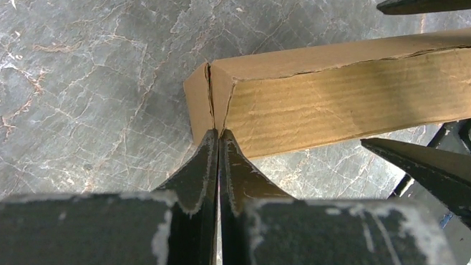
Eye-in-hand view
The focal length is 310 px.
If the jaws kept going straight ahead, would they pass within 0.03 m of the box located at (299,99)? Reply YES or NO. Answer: NO.
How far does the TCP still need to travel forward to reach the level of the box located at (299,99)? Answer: I'd say 0.021 m.
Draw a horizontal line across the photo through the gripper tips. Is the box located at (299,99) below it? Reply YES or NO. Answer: NO.
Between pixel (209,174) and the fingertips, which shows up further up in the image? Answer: In the image, the fingertips appear further up.
